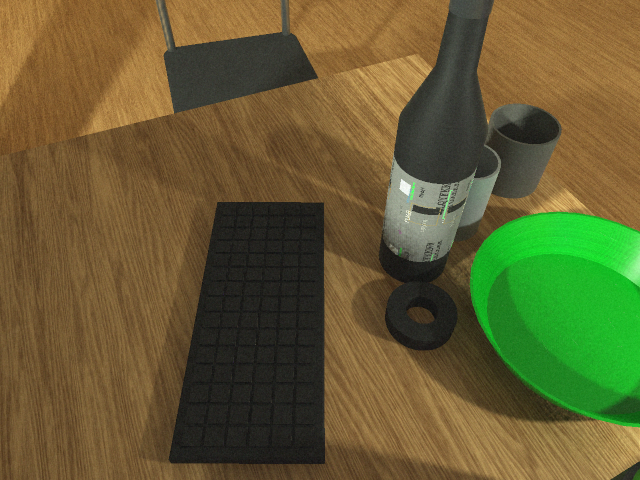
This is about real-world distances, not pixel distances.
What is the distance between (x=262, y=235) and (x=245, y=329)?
12.0 centimetres

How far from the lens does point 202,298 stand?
51.9 centimetres

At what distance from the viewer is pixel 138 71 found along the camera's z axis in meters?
2.38

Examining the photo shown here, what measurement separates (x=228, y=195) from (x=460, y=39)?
362 mm

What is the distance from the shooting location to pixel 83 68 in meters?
2.39

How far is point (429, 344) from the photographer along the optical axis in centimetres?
48.7

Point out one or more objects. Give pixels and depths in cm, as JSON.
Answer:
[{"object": "keyboard", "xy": [257, 341], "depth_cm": 48.7}]

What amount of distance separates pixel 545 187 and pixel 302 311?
368 millimetres

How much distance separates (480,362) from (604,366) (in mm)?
117

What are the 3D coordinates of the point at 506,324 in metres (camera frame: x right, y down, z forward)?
(0.190, 0.086, 0.512)

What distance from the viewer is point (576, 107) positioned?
2206mm

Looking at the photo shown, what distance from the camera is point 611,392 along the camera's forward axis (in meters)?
0.47

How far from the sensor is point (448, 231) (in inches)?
19.29

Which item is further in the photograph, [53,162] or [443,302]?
[53,162]

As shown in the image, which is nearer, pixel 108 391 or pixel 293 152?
pixel 108 391

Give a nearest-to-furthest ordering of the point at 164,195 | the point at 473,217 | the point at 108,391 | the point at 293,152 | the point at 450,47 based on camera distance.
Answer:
the point at 450,47, the point at 108,391, the point at 473,217, the point at 164,195, the point at 293,152

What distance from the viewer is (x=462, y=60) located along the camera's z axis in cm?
37.0

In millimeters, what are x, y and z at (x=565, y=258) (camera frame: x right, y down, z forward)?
(278, 21, 568)
